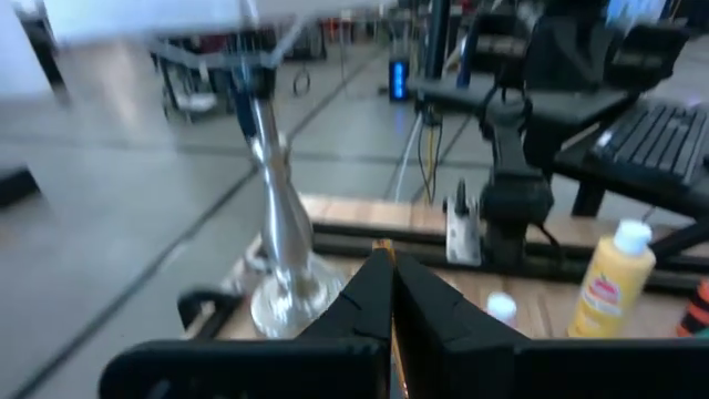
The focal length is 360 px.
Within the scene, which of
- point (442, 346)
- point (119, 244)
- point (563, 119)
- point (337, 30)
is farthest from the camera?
point (337, 30)

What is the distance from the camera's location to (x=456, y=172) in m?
2.633

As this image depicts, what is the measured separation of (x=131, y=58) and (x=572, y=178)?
6.538 meters

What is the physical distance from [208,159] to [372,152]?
135.8cm

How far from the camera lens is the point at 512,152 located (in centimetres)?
53.6

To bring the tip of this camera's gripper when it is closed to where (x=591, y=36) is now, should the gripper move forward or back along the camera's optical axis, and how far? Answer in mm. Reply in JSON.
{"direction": "forward", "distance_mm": 206}

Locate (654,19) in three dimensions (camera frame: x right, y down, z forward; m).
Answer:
(0.268, -0.166, 0.321)

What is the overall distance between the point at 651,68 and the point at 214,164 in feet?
9.516

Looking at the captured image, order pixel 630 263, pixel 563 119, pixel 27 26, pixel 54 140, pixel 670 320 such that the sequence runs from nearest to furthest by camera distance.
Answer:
pixel 630 263
pixel 670 320
pixel 563 119
pixel 54 140
pixel 27 26

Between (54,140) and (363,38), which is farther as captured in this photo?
(363,38)

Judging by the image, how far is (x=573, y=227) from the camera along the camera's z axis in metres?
0.609

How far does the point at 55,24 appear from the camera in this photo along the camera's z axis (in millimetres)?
209

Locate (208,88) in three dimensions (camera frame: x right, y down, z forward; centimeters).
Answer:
(-167.4, -129.0, 401.6)

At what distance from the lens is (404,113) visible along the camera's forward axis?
373.8 cm

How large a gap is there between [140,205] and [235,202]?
25.16 inches

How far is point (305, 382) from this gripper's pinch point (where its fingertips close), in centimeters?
7.5

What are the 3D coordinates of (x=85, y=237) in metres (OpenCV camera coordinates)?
(-1.597, 0.205, 2.086)

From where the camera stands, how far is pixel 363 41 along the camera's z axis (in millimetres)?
5937

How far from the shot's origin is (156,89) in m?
4.684

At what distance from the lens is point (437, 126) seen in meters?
1.122

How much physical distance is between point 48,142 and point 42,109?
1256 millimetres

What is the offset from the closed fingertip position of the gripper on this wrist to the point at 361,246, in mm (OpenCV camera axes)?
(-4, 51, 469)

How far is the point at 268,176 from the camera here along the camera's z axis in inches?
14.17

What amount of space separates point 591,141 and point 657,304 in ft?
1.248

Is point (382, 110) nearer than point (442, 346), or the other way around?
point (442, 346)

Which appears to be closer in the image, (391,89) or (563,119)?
(563,119)

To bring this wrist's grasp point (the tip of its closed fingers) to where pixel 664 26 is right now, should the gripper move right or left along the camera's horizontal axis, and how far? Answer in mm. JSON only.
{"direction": "right", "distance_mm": 263}
